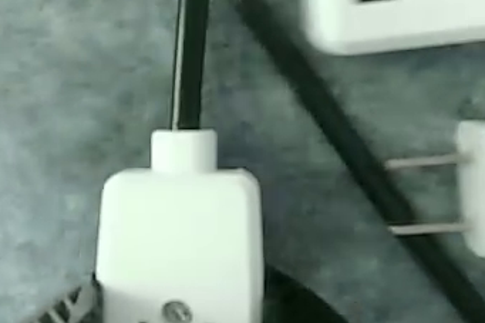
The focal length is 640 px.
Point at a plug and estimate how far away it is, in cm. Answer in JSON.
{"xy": [181, 256], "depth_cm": 11.1}
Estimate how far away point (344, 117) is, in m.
0.122
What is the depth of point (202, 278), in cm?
11.1
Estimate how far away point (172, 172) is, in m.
0.112
